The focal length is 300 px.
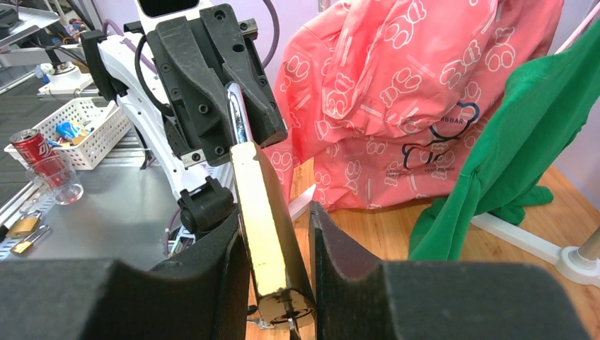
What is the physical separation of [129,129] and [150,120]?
58.8 cm

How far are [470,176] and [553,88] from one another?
0.520ft

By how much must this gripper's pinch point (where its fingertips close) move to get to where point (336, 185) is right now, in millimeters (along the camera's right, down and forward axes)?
(81, 14, 435)

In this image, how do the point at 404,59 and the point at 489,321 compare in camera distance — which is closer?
the point at 489,321

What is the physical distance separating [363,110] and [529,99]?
21.5 cm

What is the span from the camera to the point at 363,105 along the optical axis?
0.459 meters

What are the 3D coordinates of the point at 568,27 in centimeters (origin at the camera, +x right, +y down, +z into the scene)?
(55.8, -28.9, 62.2)

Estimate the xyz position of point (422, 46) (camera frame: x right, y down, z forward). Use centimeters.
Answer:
(17.1, -16.6, 41.3)

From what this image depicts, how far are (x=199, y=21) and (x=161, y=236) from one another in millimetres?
531

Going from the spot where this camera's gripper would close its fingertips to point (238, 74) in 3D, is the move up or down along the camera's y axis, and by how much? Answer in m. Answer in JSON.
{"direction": "up", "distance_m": 0.075}

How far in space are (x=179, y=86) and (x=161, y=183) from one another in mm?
622

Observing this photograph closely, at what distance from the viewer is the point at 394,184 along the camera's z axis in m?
0.617

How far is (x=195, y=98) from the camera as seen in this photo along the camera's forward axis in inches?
7.89

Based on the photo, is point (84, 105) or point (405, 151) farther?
point (84, 105)

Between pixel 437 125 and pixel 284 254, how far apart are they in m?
0.490

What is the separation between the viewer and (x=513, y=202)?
604 millimetres

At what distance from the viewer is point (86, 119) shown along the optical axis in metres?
0.992

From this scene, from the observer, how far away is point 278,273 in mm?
85

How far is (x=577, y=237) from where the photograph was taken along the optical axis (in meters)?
0.563

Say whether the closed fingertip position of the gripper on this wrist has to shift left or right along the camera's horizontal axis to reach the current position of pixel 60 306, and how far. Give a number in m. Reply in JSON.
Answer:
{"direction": "left", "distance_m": 0.018}

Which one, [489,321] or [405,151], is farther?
[405,151]

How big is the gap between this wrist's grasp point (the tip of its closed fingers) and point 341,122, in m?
0.310

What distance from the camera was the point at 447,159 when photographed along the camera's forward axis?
590 millimetres

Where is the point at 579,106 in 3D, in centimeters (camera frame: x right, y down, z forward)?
(35.6, -7.8, 38.1)

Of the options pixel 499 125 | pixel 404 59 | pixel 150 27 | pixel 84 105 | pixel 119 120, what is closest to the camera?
pixel 150 27

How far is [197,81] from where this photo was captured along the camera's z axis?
17.7 cm

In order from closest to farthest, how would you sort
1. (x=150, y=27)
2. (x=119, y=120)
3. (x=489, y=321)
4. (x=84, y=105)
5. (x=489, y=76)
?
(x=489, y=321)
(x=150, y=27)
(x=489, y=76)
(x=119, y=120)
(x=84, y=105)
